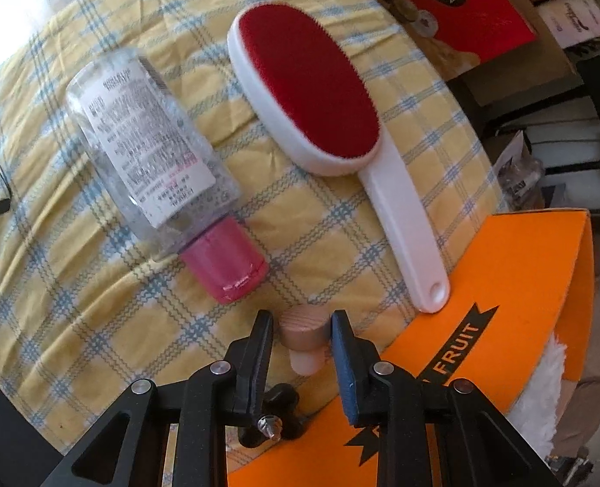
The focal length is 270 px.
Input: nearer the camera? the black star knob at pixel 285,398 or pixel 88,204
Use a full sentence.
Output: Of the two, the black star knob at pixel 285,398 and pixel 88,204, the one nearest the camera is pixel 88,204.
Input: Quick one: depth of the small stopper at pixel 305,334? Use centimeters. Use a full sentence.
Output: The small stopper at pixel 305,334 has a depth from the camera of 10.5 cm.
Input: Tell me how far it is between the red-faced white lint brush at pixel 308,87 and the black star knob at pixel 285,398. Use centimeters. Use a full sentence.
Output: The 3D distance between the red-faced white lint brush at pixel 308,87 and the black star knob at pixel 285,398 comes to 14.7 cm.
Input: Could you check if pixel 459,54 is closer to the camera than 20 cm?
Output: no
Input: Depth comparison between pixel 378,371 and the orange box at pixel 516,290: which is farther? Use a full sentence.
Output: Depth comparison of pixel 378,371 and the orange box at pixel 516,290: the farther is the orange box at pixel 516,290.
